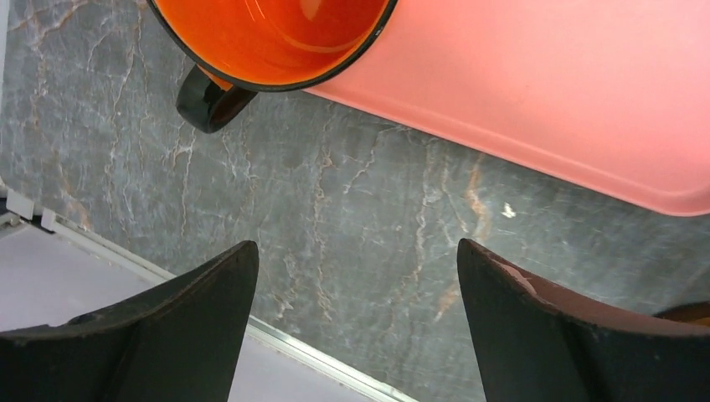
Prompt: Distance of point [617, 109] from the lens? Use millimetres.
Response: 190 mm

Prompt: how far away is point [120, 237] from point [303, 85]
Use millimetres.
Response: 234 mm

Prompt: am i right that point [108, 379] is further from camera than point [492, 23]
Return a boolean.
Response: False

Prompt: If you measured from the camera, would point [671, 291] or point [120, 237] be closer?
Response: Point [671, 291]

Prompt: Which of these two is further from the camera: point [594, 358], point [303, 85]?
Response: Point [303, 85]

Prompt: how far is point [594, 358] from point [617, 109] in real life
Use millimetres.
Response: 178 mm

